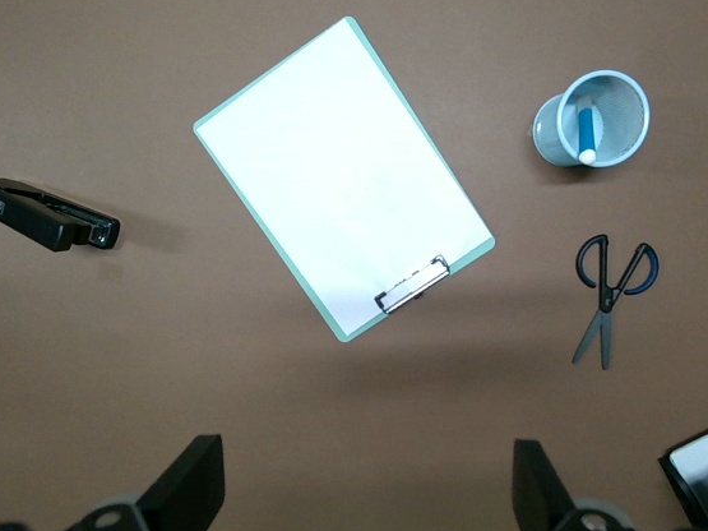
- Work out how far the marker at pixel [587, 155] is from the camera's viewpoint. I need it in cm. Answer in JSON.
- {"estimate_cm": 46}
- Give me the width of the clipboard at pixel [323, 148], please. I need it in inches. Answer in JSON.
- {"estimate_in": 9}
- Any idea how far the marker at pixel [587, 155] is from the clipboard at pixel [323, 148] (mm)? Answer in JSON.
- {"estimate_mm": 287}
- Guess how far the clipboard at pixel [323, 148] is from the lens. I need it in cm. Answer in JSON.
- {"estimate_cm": 57}
